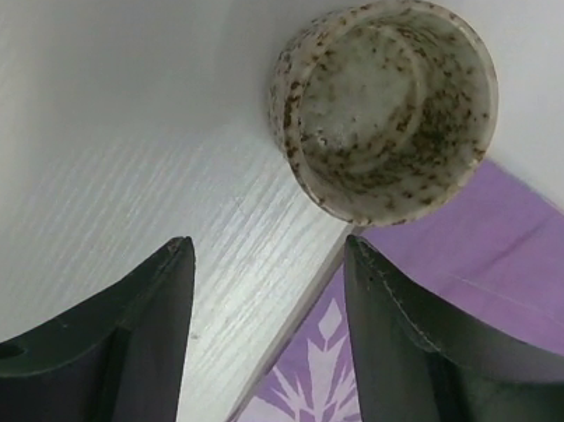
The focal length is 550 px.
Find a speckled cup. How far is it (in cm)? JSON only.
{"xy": [385, 90], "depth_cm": 19.9}
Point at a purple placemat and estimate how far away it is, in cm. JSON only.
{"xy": [497, 250], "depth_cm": 24.0}
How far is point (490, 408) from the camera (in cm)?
5.0
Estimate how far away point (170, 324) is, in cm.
11.7
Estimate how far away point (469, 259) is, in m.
0.238
